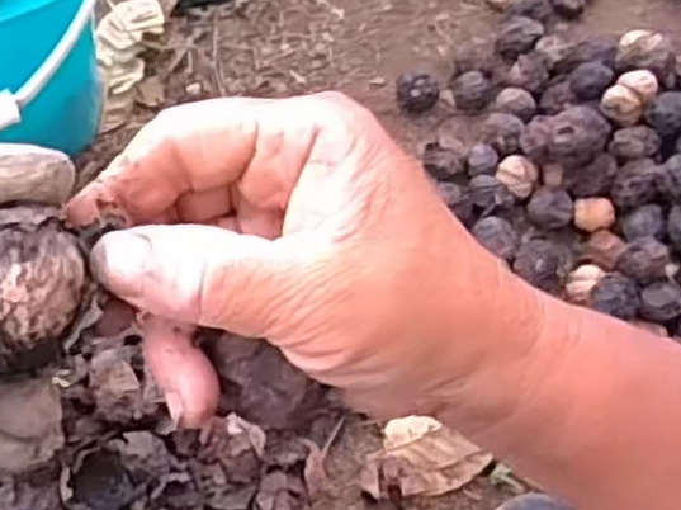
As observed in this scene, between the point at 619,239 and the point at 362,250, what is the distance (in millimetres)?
646

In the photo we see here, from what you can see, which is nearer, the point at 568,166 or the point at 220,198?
the point at 220,198

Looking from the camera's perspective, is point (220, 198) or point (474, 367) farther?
point (220, 198)

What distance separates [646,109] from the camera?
857 millimetres

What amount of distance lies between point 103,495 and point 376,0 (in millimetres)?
558

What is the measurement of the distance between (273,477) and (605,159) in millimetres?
398

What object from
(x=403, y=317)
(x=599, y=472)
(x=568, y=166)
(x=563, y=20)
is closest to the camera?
(x=403, y=317)

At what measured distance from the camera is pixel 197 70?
35.00 inches

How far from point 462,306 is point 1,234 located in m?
0.113

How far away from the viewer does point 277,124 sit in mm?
249

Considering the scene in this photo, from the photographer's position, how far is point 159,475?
0.677 meters

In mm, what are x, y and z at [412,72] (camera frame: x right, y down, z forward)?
(67, -170, 905)

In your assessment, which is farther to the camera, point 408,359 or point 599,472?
point 599,472

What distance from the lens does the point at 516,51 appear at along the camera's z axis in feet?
3.039

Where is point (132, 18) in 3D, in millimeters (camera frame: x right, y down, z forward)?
(-189, -215, 875)

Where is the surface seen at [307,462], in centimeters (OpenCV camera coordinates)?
(-2.4, 15.0, 70.6)

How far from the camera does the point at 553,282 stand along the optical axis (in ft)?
2.744

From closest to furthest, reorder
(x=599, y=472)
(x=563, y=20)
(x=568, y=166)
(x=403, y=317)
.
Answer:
(x=403, y=317)
(x=599, y=472)
(x=568, y=166)
(x=563, y=20)

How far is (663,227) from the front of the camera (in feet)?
2.731

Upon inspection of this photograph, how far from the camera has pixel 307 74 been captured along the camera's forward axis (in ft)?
3.009

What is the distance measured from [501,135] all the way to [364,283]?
2.203 feet

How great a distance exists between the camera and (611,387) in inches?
10.11
